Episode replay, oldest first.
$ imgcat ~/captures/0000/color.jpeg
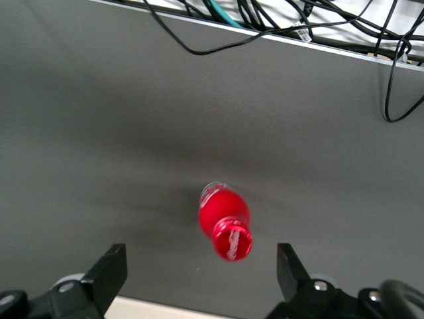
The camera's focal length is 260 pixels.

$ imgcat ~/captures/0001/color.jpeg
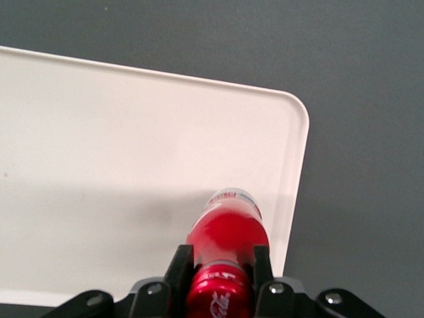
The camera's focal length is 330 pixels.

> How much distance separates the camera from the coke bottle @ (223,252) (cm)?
Approximately 14.8 cm
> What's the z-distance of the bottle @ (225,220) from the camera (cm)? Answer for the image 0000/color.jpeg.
Approximately 19.3 cm
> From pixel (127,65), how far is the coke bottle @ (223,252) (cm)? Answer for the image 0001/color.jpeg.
Approximately 25.1 cm
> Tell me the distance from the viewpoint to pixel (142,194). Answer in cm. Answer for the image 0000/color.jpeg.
Approximately 35.3 cm
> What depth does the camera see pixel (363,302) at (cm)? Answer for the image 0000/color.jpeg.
Approximately 8.7 cm
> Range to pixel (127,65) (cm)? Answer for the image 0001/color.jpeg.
Approximately 33.7 cm
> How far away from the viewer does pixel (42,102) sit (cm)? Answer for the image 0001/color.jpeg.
Approximately 34.0 cm
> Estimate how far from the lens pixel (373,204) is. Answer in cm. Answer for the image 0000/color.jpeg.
Approximately 37.7 cm
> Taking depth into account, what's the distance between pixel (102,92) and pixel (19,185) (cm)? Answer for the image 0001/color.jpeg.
Approximately 13.0 cm
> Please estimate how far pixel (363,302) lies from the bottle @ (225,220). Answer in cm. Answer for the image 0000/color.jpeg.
Approximately 11.5 cm
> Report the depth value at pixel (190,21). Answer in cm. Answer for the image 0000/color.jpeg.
Approximately 35.7 cm
